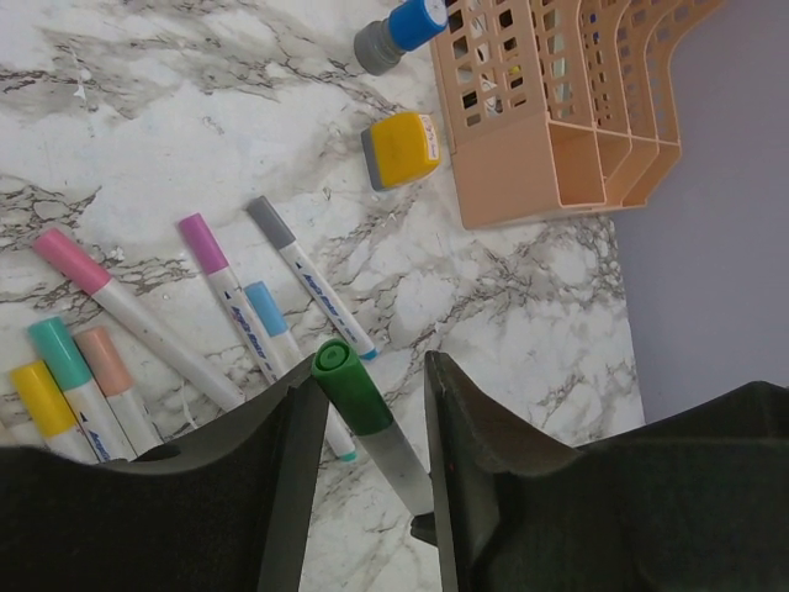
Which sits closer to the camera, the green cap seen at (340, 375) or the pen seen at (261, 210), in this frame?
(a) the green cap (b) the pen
(a)
